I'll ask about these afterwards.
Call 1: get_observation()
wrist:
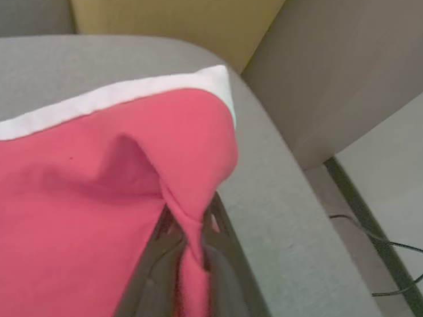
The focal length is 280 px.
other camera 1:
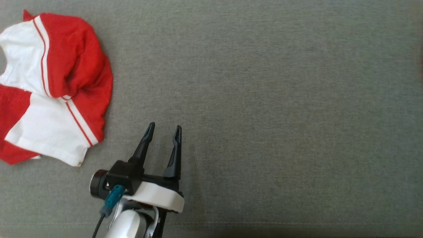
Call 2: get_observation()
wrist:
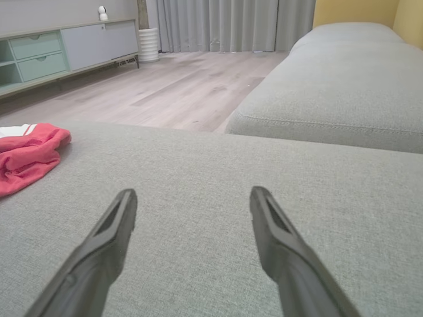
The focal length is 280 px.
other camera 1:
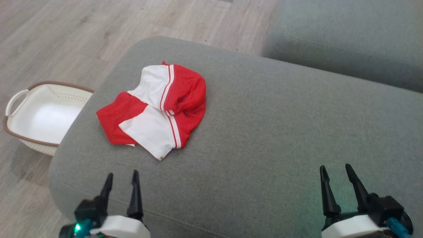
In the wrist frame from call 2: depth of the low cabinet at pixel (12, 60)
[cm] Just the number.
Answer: 184.9
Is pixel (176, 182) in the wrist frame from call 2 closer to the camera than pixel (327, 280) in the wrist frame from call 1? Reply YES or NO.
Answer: NO
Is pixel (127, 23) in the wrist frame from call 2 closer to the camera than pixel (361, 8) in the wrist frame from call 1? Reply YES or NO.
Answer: NO
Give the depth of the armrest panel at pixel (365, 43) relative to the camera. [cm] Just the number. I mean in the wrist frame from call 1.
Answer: 39.8
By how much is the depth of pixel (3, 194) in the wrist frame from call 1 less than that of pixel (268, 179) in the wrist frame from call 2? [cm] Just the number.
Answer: 15.4
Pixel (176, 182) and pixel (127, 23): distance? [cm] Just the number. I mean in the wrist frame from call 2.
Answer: 304.5
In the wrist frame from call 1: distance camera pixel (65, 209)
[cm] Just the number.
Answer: 15.7
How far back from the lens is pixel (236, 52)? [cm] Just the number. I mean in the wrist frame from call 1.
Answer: 48.9
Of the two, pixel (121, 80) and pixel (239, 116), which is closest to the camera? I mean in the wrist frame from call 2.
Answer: pixel (239, 116)
